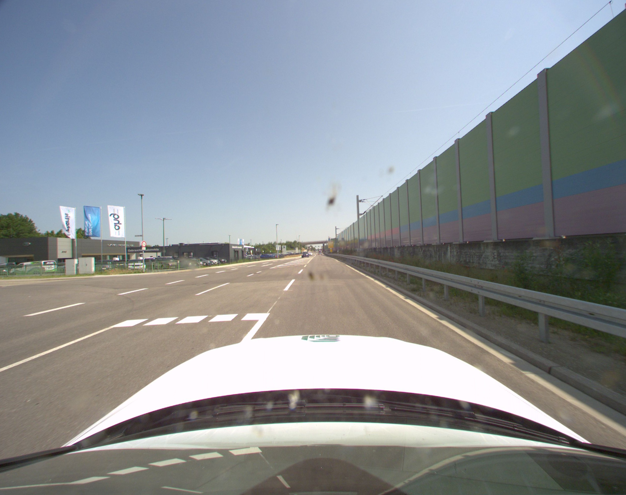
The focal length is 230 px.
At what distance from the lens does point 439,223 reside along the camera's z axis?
12.4 meters

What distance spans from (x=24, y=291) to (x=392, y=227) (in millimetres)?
23560

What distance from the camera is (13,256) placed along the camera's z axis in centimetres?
4428

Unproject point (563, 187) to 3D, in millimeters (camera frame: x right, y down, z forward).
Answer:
(6432, -1503, 6112)

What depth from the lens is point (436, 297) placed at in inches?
251

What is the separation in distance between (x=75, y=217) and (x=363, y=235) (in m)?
36.3

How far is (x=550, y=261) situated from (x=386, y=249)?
15.0 metres

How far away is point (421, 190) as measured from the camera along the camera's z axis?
1446cm

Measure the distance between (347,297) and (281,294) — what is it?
2180 mm

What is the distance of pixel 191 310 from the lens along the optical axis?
6.13 m

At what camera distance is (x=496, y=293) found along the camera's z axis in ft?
14.2

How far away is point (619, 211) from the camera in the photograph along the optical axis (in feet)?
16.4

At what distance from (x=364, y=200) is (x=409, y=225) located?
70.0 feet

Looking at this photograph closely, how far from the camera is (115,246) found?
58376mm

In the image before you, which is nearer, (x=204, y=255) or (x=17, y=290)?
(x=17, y=290)

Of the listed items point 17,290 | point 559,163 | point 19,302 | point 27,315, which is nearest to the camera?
point 559,163

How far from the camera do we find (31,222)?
77399 mm

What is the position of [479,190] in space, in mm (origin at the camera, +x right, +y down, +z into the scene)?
(6425, -2197, 9301)

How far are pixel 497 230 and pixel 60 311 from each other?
1455 centimetres

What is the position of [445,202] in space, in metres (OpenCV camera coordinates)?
(6.45, -2.15, 11.73)

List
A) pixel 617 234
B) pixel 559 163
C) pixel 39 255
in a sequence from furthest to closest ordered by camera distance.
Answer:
1. pixel 39 255
2. pixel 559 163
3. pixel 617 234

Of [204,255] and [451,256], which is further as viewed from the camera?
[204,255]

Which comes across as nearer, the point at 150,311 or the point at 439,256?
the point at 150,311
